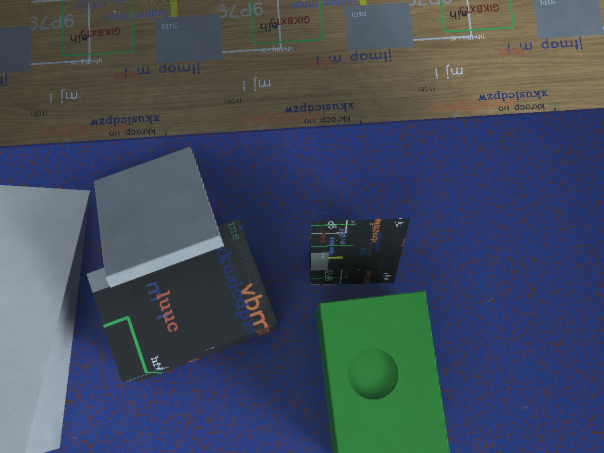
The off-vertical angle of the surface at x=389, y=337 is 90 degrees.
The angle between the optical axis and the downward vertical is 12 degrees.
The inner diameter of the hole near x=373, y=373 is 1.0 in.
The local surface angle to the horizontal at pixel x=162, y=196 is 40 degrees.
